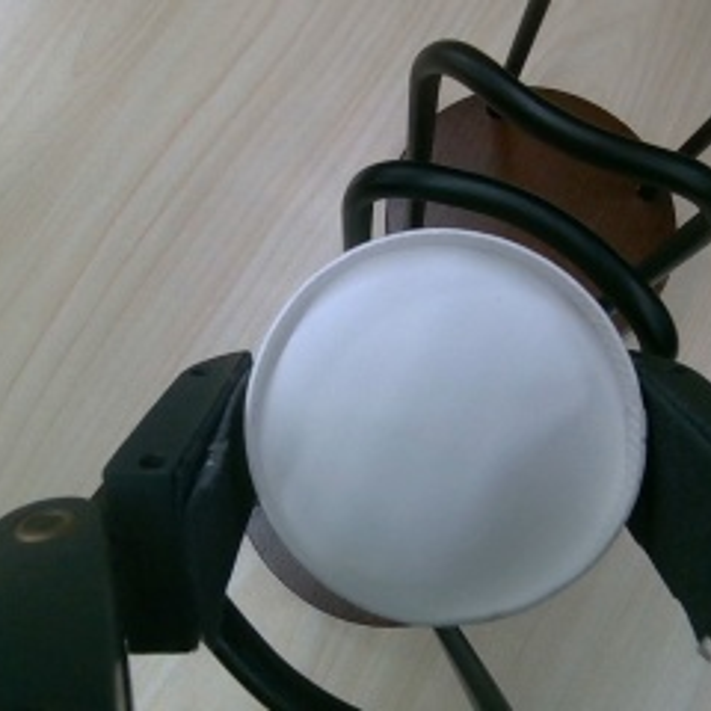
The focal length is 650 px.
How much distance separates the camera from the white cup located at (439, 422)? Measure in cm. about 8.2 cm
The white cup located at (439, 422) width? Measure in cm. about 5.1 cm
